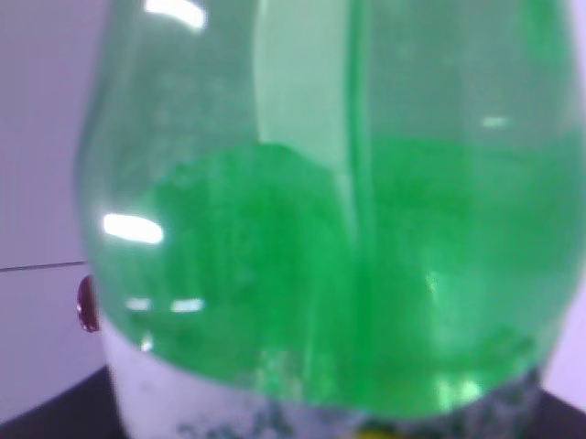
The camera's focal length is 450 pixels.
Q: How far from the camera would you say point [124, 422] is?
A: 2.5in
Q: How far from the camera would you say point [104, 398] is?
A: 2.8in
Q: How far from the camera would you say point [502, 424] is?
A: 2.5in
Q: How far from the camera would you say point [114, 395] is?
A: 2.8in
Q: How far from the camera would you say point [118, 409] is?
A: 2.6in
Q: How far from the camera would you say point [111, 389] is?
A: 2.9in
